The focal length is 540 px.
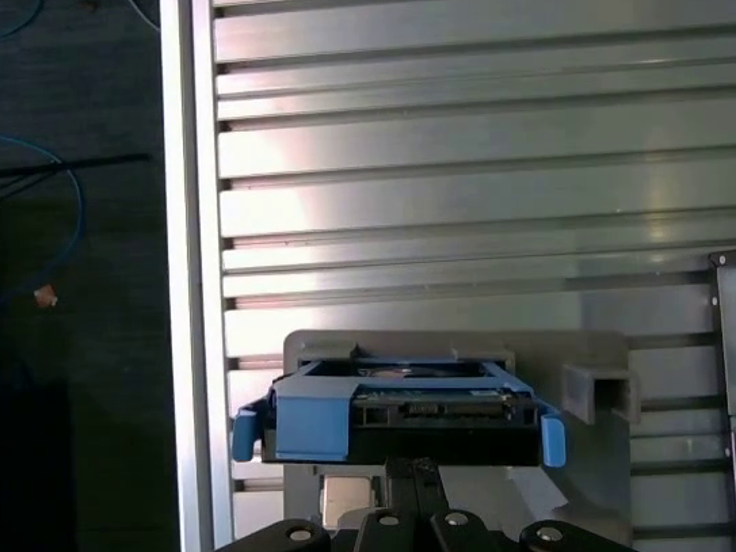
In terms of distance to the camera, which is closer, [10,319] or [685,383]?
[685,383]

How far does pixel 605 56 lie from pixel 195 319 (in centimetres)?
32.0

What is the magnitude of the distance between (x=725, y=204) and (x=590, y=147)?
0.306 feet

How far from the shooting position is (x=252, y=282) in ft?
1.174

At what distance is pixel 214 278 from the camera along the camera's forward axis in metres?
0.359

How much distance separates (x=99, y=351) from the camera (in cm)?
120.7

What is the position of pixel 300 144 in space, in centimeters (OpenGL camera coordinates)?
(-4.5, 8.8, -35.7)

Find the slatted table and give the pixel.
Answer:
(489, 140)

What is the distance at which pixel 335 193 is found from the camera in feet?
1.163

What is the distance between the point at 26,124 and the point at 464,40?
4.125 ft

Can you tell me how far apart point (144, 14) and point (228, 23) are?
1.054m

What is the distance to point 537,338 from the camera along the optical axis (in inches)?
13.20

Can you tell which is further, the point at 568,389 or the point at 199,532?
the point at 199,532

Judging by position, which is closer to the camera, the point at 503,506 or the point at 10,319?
the point at 503,506

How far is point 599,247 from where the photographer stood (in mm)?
339

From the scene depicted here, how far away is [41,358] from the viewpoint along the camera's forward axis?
1218 mm

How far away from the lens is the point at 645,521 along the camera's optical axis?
332mm

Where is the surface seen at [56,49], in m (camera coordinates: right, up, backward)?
(-0.727, 0.528, -1.246)
